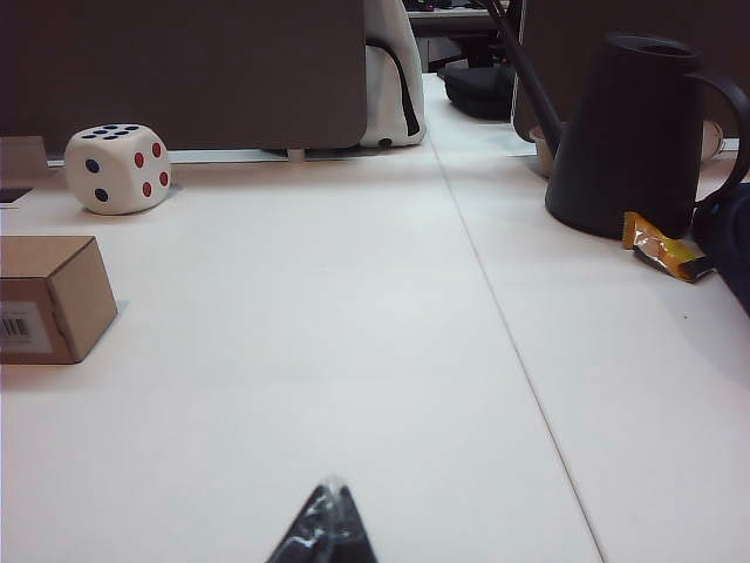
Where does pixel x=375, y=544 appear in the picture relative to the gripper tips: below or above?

In the picture, pixel x=375, y=544 is below the gripper tips.

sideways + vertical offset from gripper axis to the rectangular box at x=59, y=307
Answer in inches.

The sideways and vertical offset from the gripper's axis to the rectangular box at x=59, y=307 is 8.0 in to the left and 4.5 in down.

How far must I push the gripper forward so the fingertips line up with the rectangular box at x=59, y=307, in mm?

Something like 218 mm.

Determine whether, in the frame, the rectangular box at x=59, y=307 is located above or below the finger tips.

The rectangular box at x=59, y=307 appears above the finger tips in the frame.

